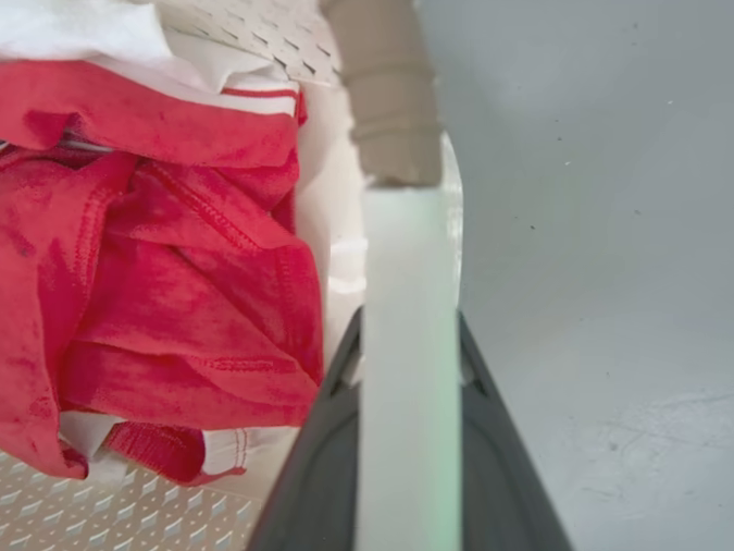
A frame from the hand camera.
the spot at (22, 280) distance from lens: 20.9 centimeters
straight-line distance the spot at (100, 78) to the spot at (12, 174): 5.3 centimeters
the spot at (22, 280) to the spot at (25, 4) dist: 10.1 centimeters
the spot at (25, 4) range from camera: 20.0 centimeters
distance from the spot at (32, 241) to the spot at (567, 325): 24.5 centimeters
